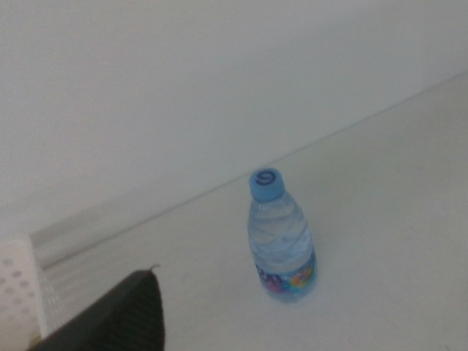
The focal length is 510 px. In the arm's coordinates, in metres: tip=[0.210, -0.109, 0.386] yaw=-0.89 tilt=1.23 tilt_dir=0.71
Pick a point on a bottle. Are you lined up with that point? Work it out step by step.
Bottle: at (280, 233)
Spot straight below the gripper: below the image
Offset right in the image ≈ -0.053 m
Offset up in the image ≈ 0.252 m
Image right, in the arm's axes = (cos(yaw), sin(yaw)) = (cos(-0.89), sin(-0.89)) = (0.629, -0.777)
Image up, in the arm's axes = (-sin(yaw), cos(yaw)) = (0.777, 0.629)
Move = offset right × image right + offset up × image up = -0.053 × (0.629, -0.777) + 0.252 × (0.777, 0.629) = (0.162, 0.200) m
Goal = tip + move = (0.210, -0.109) + (0.162, 0.200) = (0.372, 0.091) m
Length of the move = √(0.162² + 0.200²) = 0.257 m
Lined up (within 0.02 m)? 0.257 ≥ 0.02, so no
